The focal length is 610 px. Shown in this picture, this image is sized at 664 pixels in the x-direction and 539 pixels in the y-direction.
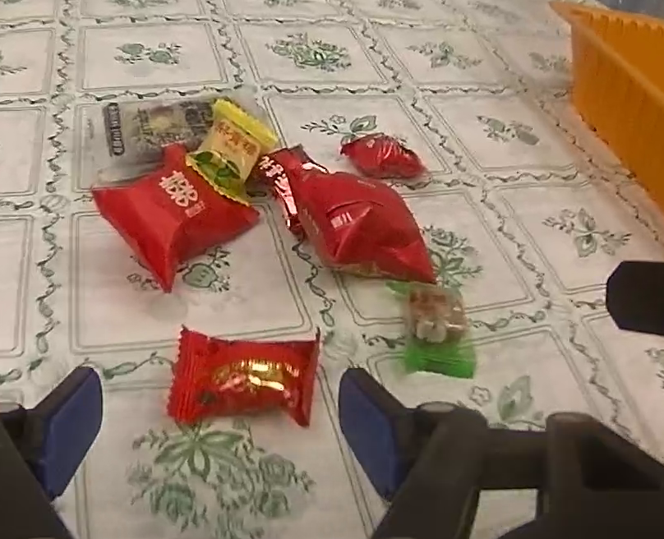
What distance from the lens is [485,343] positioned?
0.231 metres

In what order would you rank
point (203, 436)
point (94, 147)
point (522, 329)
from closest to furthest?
point (203, 436) → point (522, 329) → point (94, 147)

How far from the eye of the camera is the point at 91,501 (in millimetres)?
158

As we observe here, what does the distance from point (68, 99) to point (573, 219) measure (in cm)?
27.0

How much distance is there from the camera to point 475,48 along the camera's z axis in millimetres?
418

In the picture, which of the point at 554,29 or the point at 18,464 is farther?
the point at 554,29

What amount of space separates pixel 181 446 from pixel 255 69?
23.8 cm

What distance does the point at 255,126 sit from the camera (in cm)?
26.0

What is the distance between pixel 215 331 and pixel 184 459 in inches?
2.00

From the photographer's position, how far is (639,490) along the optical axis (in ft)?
0.250

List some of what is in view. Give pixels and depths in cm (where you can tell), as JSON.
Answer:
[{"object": "red pillow pack", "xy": [174, 221], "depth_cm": 20.9}, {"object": "clear dark-printed packet", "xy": [149, 126]}, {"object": "small red twisted candy", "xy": [383, 157], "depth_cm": 28.2}, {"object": "flat red packet", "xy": [243, 385], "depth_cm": 18.2}, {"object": "larger shiny red bag", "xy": [354, 223], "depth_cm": 21.1}, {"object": "yellow-green sweet", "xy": [230, 149], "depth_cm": 24.4}]

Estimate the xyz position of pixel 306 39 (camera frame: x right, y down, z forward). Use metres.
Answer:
(-0.014, -0.148, 0.379)

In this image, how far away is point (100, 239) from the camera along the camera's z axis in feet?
0.751

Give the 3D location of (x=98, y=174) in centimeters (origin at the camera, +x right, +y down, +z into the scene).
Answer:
(-10.3, -4.2, 25.5)

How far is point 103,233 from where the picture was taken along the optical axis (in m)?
0.231

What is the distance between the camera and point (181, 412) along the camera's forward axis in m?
0.177

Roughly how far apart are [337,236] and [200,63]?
184mm

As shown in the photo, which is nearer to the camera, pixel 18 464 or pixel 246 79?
pixel 18 464
